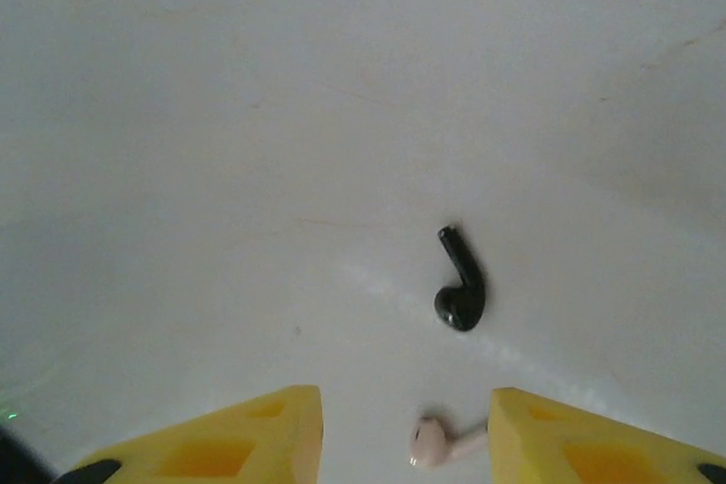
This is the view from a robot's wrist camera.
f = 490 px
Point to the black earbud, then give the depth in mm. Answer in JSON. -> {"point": [468, 300], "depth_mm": 150}
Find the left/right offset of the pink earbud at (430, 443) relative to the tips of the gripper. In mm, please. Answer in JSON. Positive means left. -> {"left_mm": -9}
